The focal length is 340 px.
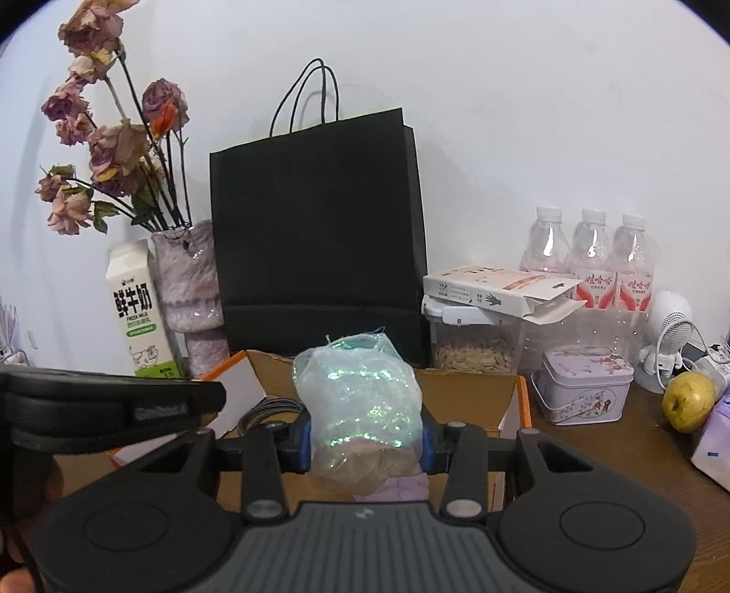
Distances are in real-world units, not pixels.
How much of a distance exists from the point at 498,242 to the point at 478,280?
10.7 centimetres

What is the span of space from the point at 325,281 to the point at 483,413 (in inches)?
8.52

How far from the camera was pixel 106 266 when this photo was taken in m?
0.611

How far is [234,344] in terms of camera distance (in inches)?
16.72

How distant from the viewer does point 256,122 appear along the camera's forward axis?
0.417m

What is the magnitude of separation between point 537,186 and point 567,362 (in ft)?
0.714

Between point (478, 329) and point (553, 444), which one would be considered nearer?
point (553, 444)

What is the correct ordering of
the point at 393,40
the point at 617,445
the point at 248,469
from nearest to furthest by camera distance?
the point at 248,469 → the point at 617,445 → the point at 393,40

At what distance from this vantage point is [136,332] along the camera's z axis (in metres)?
0.414

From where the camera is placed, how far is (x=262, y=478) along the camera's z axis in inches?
2.62

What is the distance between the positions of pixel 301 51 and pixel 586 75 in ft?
1.287

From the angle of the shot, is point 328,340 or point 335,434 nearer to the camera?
point 335,434

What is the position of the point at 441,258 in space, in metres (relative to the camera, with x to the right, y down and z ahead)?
(0.099, -0.091, 0.430)

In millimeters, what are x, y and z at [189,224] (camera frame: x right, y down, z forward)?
(-227, -134, 380)

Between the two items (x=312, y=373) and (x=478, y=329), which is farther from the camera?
(x=478, y=329)

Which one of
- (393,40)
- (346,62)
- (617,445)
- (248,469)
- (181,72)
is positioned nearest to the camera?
(248,469)

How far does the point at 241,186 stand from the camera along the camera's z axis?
0.350 m

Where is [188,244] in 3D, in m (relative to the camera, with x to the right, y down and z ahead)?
(-0.225, -0.106, 0.380)

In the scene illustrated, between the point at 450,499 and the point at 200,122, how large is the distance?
60.6cm

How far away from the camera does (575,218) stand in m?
0.356

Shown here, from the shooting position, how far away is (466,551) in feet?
0.145

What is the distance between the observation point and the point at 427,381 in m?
0.334

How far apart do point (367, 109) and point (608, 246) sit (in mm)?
358
